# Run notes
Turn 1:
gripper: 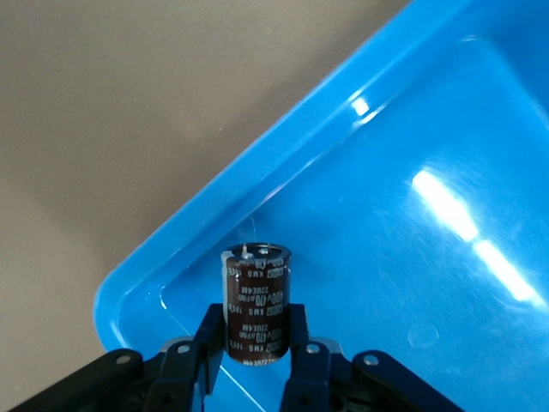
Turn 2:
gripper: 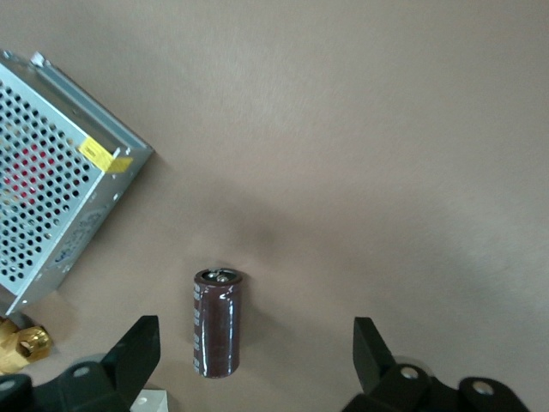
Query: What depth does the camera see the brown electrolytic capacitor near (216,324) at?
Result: Around 198 millimeters.
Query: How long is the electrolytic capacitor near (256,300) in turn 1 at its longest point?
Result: Around 51 millimeters.
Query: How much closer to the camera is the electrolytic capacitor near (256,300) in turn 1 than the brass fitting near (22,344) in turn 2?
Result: 101 millimeters.
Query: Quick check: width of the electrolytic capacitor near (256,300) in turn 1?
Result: Around 27 millimeters.
